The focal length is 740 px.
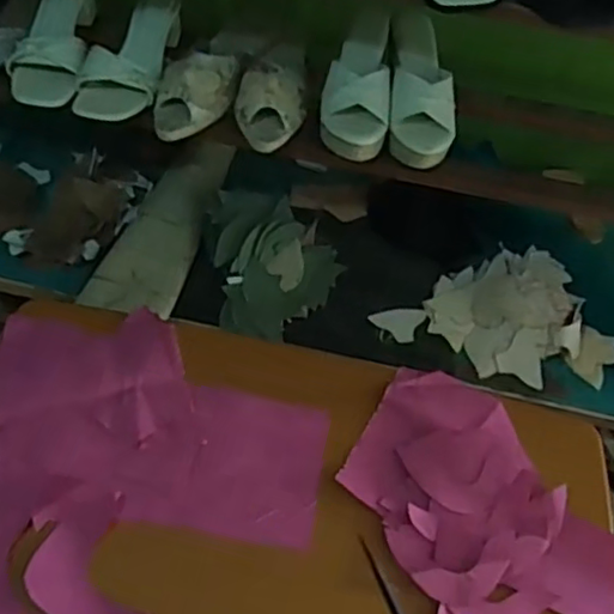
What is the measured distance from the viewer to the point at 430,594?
755 mm

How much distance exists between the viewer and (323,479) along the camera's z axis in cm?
80.7

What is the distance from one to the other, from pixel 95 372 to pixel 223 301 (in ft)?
0.811

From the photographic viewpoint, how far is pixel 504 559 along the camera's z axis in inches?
29.90

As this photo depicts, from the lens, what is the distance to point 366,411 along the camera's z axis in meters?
0.867

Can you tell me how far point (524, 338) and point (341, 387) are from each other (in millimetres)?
302

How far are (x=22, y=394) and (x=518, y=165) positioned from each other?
86.7 cm

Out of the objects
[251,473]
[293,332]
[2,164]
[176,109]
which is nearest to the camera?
[251,473]

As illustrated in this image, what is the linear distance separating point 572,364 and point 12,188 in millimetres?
902

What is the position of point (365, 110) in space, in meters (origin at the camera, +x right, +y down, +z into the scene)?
(0.071, -0.237, 0.888)

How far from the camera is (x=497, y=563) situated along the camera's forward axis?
2.487 feet

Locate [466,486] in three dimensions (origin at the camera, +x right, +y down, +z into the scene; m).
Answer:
(0.175, 0.198, 0.815)

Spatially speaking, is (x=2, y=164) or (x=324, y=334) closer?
(x=324, y=334)

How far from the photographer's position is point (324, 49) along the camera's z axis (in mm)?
1005

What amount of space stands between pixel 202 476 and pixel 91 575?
0.148 meters

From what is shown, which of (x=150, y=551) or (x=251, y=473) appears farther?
(x=251, y=473)

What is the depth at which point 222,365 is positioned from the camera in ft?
2.945

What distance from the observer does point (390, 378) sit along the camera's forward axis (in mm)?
908

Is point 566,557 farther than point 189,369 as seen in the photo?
No

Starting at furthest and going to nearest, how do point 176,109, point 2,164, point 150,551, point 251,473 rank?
point 2,164
point 176,109
point 251,473
point 150,551

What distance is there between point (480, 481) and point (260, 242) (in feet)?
1.465

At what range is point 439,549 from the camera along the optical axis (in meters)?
0.773

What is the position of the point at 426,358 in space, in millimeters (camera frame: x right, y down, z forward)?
(169, 73, 1042)
